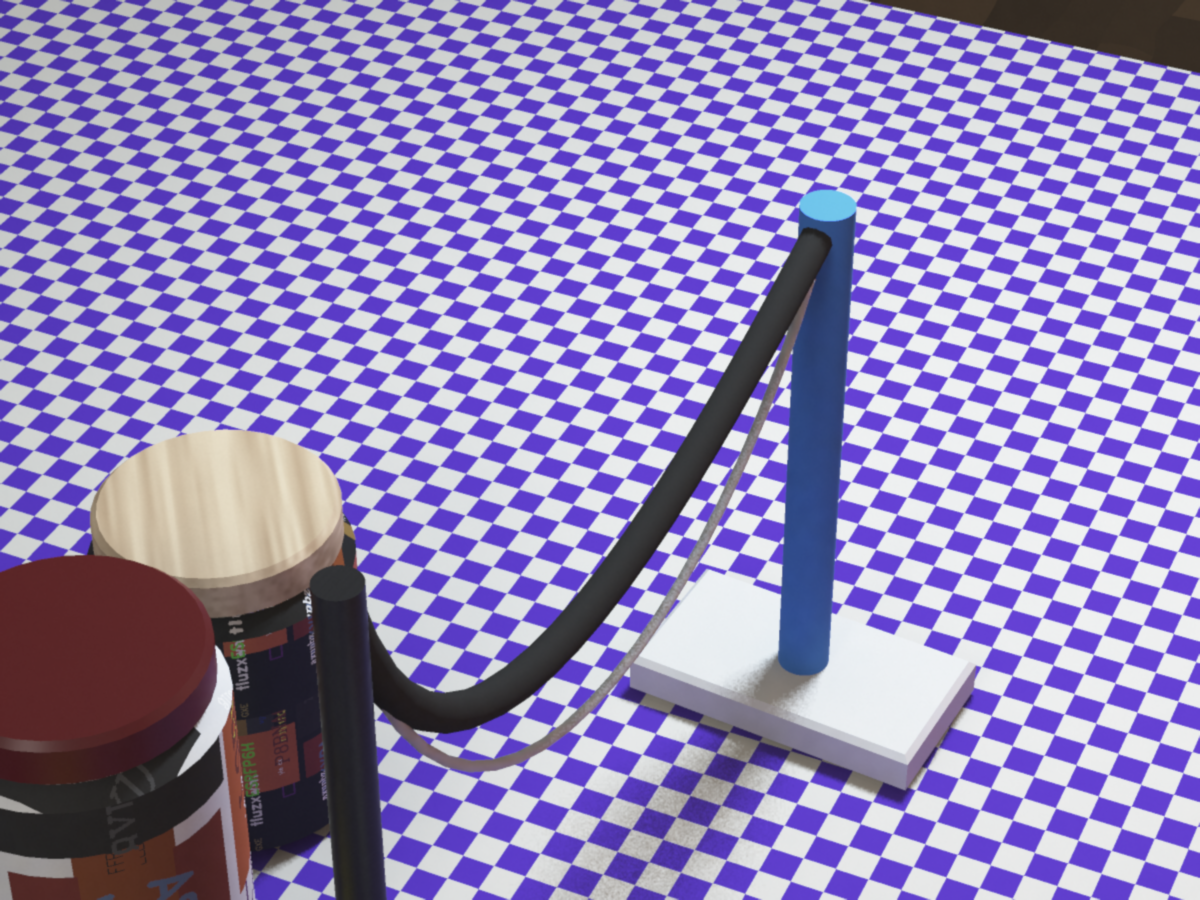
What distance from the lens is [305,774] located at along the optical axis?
2.894ft

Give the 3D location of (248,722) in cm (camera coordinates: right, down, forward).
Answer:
(-10.4, 8.0, 86.0)

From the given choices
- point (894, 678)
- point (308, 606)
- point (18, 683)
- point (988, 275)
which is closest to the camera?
point (18, 683)

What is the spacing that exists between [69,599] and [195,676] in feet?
0.153

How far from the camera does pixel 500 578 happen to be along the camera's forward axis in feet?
3.291

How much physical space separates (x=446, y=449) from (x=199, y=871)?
31.8 cm

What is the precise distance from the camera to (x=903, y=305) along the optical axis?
1.132m

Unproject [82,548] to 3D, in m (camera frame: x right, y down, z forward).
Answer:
(-0.180, 0.034, 1.016)

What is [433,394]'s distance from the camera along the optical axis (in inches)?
42.80

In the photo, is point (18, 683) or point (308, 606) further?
point (308, 606)

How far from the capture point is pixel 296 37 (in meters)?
1.298

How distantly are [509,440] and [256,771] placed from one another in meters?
0.228

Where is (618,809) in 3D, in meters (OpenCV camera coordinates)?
(0.006, 0.113, 0.914)

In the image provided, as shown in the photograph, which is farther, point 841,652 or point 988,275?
point 988,275

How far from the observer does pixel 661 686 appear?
949 mm

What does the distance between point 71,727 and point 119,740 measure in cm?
1.2

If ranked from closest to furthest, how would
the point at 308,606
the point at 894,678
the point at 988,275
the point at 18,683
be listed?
the point at 18,683
the point at 308,606
the point at 894,678
the point at 988,275

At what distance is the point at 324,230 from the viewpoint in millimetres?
1175

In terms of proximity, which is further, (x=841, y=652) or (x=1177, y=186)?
(x=1177, y=186)

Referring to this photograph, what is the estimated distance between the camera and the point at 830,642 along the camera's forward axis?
0.954 metres

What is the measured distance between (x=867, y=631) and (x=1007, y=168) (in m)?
0.319

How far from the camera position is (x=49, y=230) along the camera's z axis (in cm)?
117.5

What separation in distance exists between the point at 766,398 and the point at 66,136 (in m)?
0.489
